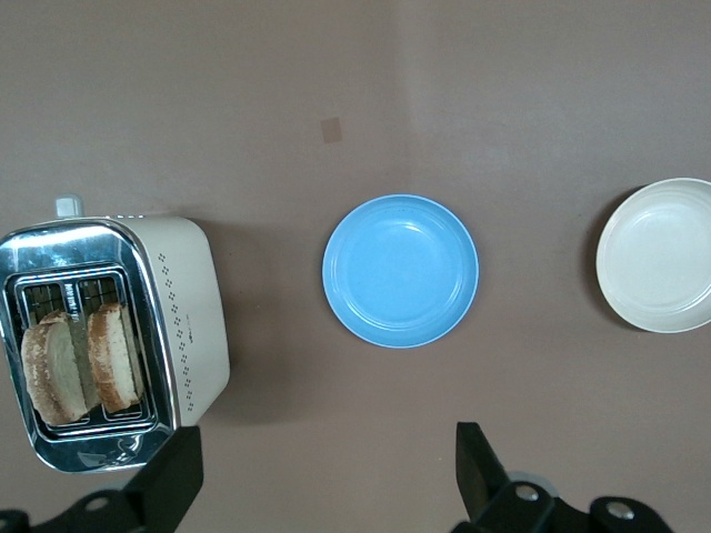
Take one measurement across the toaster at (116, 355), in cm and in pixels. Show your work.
True size ≈ 24.3 cm
Edges: (95, 217), (134, 465)
Size in the image = √((134 − 95)² + (465 − 217)²) = 251 px
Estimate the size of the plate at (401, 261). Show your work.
True size ≈ 20.0 cm
Edges: (322, 270), (478, 270)
Size in the image = 478 − 322 = 156 px
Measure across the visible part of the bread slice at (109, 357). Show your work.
True size ≈ 4.4 cm
Edges: (90, 361), (136, 352)
Size in the image = √((136 − 90)² + (361 − 352)²) = 47 px
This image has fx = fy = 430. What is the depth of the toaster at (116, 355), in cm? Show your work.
Distance = focal length × true size ÷ size in the image = 430 × 24.3 ÷ 251 = 41.6 cm
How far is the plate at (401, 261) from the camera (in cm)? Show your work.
Distance = focal length × true size ÷ size in the image = 430 × 20.0 ÷ 156 = 55.1 cm
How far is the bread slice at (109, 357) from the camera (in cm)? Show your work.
Distance = focal length × true size ÷ size in the image = 430 × 4.4 ÷ 47 = 40.3 cm
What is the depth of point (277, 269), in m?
0.57
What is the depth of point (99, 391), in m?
0.37
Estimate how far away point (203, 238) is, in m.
0.54
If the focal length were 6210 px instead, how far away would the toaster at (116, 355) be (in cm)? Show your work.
Distance = focal length × true size ÷ size in the image = 6210 × 24.3 ÷ 251 = 601.2 cm
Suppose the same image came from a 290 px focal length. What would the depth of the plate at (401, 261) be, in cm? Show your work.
Distance = focal length × true size ÷ size in the image = 290 × 20.0 ÷ 156 = 37.2 cm
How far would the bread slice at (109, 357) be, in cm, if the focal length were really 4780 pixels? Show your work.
Distance = focal length × true size ÷ size in the image = 4780 × 4.4 ÷ 47 = 447.5 cm
